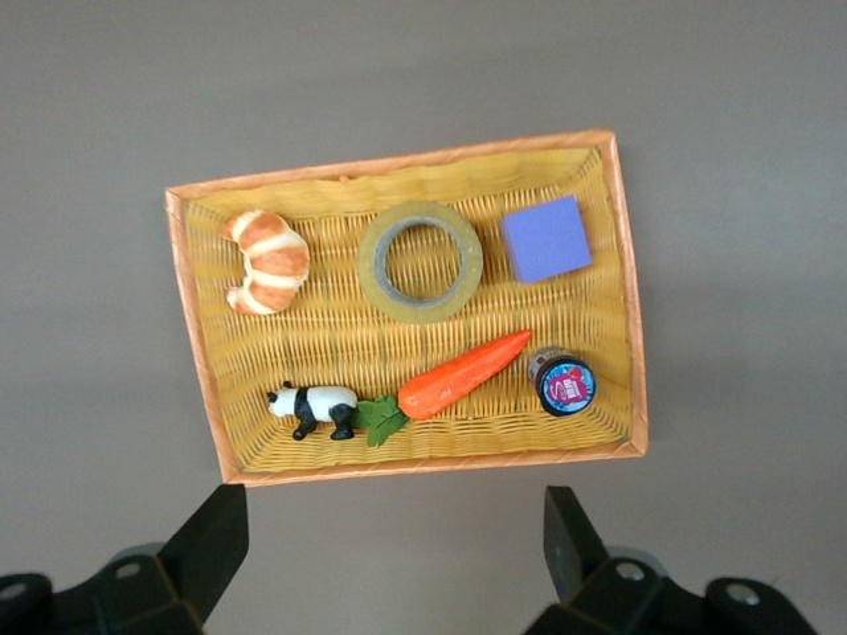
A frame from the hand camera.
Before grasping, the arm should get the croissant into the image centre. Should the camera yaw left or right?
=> Left.
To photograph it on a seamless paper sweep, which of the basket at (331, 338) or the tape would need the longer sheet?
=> The basket.
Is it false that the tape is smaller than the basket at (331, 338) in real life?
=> No.
